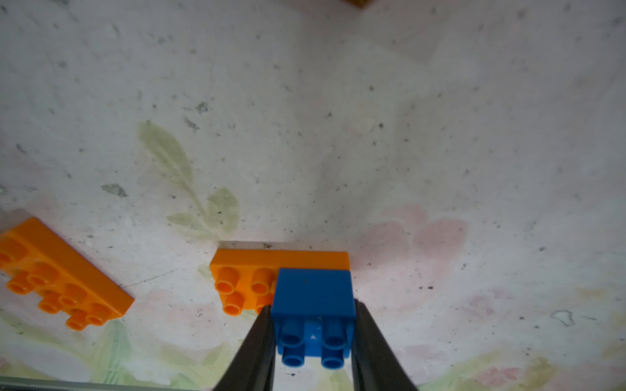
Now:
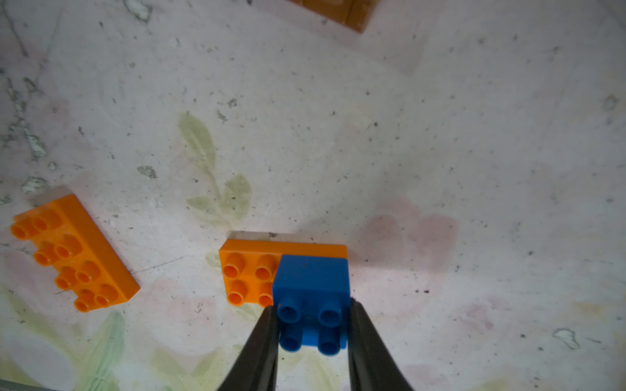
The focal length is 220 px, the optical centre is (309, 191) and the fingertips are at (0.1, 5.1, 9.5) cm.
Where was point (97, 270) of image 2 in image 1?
[83, 292]
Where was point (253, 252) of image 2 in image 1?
[247, 265]
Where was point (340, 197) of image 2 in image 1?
[340, 206]
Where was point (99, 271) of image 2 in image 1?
[85, 293]
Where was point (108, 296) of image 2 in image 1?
[100, 315]
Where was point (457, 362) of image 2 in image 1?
[456, 341]
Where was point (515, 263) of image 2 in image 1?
[524, 258]
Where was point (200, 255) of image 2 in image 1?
[191, 268]
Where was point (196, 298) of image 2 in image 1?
[194, 305]
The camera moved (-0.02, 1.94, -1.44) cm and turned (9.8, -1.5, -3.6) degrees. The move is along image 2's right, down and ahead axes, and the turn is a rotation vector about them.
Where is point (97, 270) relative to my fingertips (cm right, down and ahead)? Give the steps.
In image 1: (83, 292)
Lens distortion: small
Without the rotation = (83, 292) rotated by (-9.8, 1.5, 3.6) degrees = (67, 322)
Parallax in y = 322 − 270 = 52 px
Pixels from centre = 322 − 191 = 131 px
Depth = (focal length × move down − pixels from centre × move ahead) / parallax = (220 × 1.94 − 131 × (-1.44)) / 52 = (426.8 − (-188.64)) / 52 = 615.44 / 52 = 11.8 cm
Right of the camera ≈ -11.4 cm
Down from the camera ≈ 4.0 cm
From the fingertips = (right, down, depth) − fingertips = (-11.4, 4.0, 11.8) − (0.1, 5.1, 9.5) = (-11.5, -1.1, 2.3) cm
Between the fingers? no
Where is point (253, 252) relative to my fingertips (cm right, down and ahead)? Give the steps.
In image 1: (247, 265)
Lens distortion: small
Without the rotation = (247, 265) rotated by (-9.8, 1.5, 3.6) degrees = (243, 305)
Parallax in y = 305 − 252 = 53 px
Pixels from centre = 305 − 191 = 114 px
Depth = (focal length × move down − pixels from centre × move ahead) / parallax = (220 × 1.94 − 114 × (-1.44)) / 53 = (426.8 − (-164.16)) / 53 = 590.96 / 53 = 11.2 cm
Right of the camera ≈ -2.9 cm
Down from the camera ≈ 2.9 cm
From the fingertips = (right, down, depth) − fingertips = (-2.9, 2.9, 11.2) − (0.1, 5.1, 9.5) = (-3.0, -2.2, 1.7) cm
Between the fingers? no
